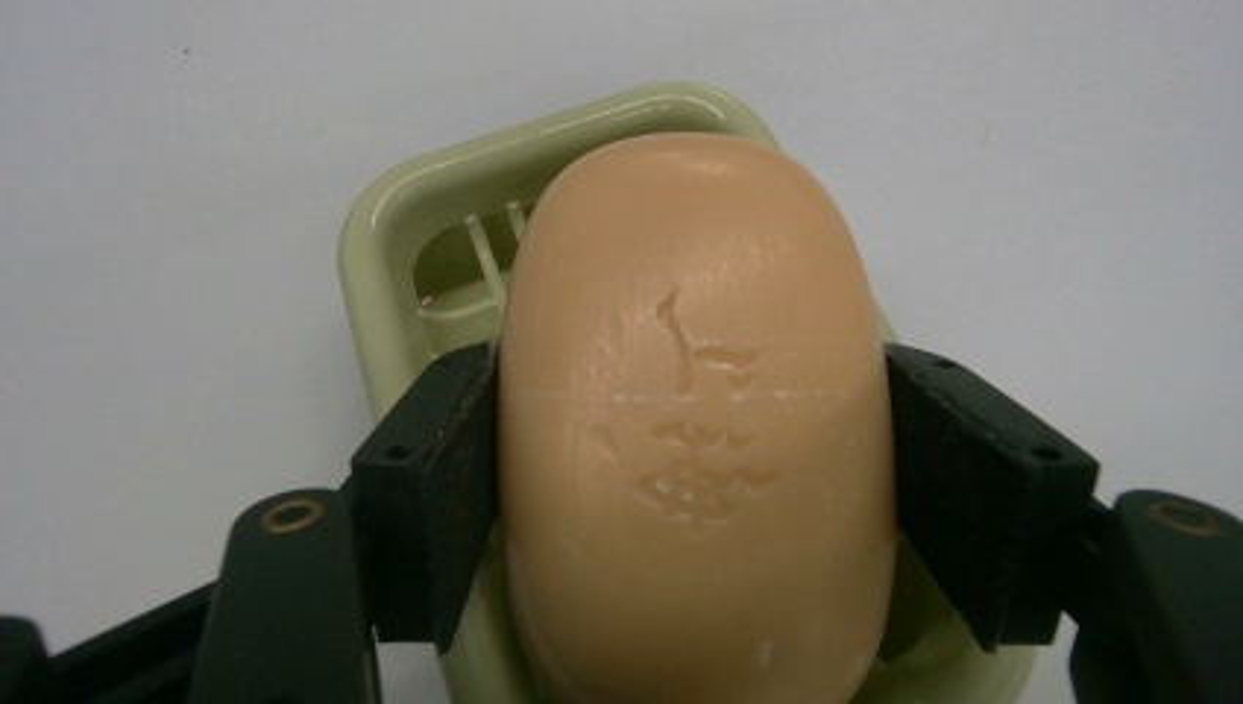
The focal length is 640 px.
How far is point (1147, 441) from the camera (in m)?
0.131
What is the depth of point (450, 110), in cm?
16.3
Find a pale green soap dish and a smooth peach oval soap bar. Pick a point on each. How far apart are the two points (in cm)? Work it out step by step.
Pale green soap dish: pixel (438, 215), depth ≈ 12.2 cm
Smooth peach oval soap bar: pixel (696, 450), depth ≈ 7.4 cm
Gap in the image plane ≈ 5.8 cm
Depth gap = 12.2 − 7.4 = 4.8 cm
Distance = √(gap in the image plane² + depth gap²) = √(5.8² + 4.8²) = 7.5 cm
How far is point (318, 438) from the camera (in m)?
0.132
